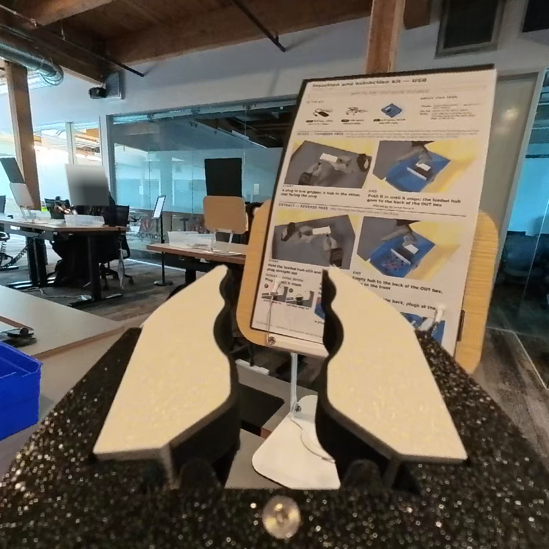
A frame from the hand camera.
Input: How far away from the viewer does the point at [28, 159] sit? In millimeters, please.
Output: 4682 mm
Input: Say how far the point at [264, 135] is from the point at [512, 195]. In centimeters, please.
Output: 303.1 cm
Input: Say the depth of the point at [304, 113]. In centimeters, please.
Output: 54.6 cm
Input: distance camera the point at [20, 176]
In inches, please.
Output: 125.0 in
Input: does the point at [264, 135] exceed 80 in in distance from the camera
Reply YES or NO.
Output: YES
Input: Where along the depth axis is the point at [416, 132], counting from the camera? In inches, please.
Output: 18.5 in
